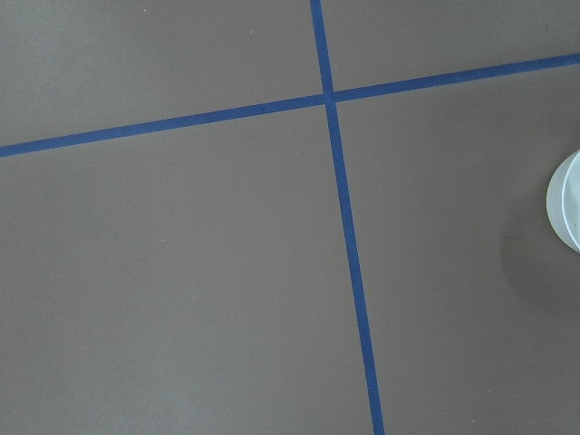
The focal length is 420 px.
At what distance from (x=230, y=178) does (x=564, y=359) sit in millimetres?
345

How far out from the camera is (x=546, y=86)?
37.7 cm

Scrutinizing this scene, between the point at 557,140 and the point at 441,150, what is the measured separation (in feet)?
0.339

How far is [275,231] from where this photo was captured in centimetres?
39.0

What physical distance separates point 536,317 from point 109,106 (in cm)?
43.8

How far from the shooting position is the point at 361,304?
15.23 inches

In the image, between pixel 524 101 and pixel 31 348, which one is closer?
pixel 524 101

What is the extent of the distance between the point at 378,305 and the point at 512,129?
200 mm

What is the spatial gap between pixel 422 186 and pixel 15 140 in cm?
38.4

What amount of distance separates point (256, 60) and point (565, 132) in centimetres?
28.7

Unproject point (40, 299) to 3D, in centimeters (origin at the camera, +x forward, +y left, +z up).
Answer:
(40.1, 23.8, -7.6)

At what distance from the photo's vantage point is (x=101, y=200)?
39.7cm

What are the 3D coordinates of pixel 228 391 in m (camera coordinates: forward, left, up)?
(0.394, 0.058, -0.160)

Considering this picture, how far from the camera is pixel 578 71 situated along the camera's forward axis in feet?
1.230

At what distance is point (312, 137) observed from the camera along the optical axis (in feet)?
1.270

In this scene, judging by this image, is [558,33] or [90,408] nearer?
[558,33]

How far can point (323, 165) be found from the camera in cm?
38.7

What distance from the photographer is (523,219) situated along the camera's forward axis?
379 millimetres

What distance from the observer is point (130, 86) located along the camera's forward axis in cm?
39.4

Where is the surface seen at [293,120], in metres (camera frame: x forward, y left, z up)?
(0.388, -0.003, 0.092)
